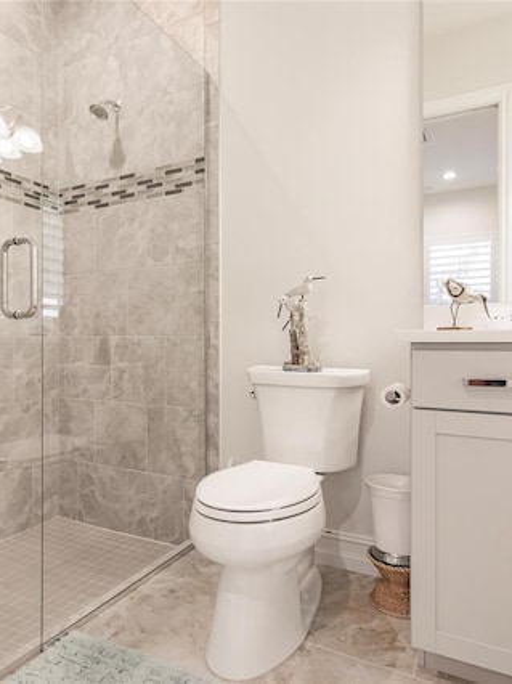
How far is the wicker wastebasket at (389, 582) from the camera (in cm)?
159.5
